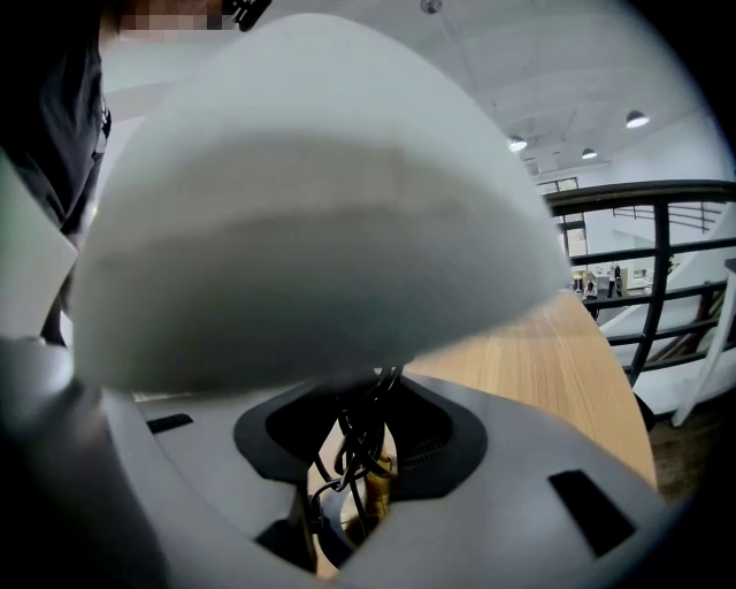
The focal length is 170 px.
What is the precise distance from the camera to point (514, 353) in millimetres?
245

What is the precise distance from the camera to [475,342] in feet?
1.047

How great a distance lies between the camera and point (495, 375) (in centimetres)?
22.6

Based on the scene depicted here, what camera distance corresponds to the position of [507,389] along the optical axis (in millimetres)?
193

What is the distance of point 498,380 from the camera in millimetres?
215

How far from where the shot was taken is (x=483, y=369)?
0.248 metres

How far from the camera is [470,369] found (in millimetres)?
260
